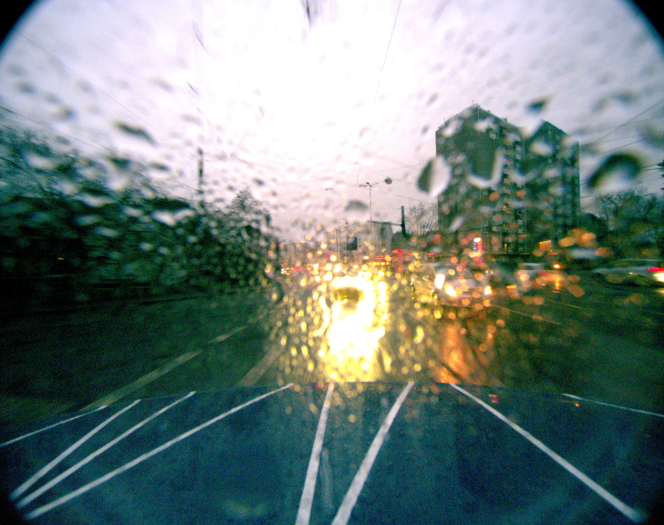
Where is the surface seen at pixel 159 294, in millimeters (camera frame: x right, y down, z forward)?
(-10286, 1736, 13807)

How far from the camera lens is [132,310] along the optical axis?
1060cm

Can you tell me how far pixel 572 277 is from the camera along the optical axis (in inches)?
545

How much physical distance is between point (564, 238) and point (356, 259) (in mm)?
75878

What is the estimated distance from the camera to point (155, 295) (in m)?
13.6

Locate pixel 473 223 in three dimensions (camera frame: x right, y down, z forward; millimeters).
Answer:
(37540, -10949, 62254)

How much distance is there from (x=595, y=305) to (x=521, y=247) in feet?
249

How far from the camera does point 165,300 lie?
1268 centimetres

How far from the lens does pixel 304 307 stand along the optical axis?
9644 millimetres

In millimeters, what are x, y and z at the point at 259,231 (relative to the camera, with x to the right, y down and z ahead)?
(-7064, -3185, 22210)

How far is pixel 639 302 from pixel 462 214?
62813 mm

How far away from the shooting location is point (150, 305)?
11758mm

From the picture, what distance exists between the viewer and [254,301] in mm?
11751

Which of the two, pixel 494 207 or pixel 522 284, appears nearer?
pixel 522 284

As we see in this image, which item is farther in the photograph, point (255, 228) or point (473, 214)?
point (473, 214)

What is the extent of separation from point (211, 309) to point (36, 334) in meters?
4.55

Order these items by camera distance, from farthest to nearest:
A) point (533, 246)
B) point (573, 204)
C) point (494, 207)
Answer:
1. point (573, 204)
2. point (533, 246)
3. point (494, 207)

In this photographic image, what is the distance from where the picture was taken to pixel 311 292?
49.9ft

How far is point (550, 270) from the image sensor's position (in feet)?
46.5

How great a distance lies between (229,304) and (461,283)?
32.1 ft

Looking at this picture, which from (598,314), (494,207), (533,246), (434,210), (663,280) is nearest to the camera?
(598,314)

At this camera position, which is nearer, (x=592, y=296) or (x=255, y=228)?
(x=592, y=296)

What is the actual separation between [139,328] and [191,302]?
6.02 m
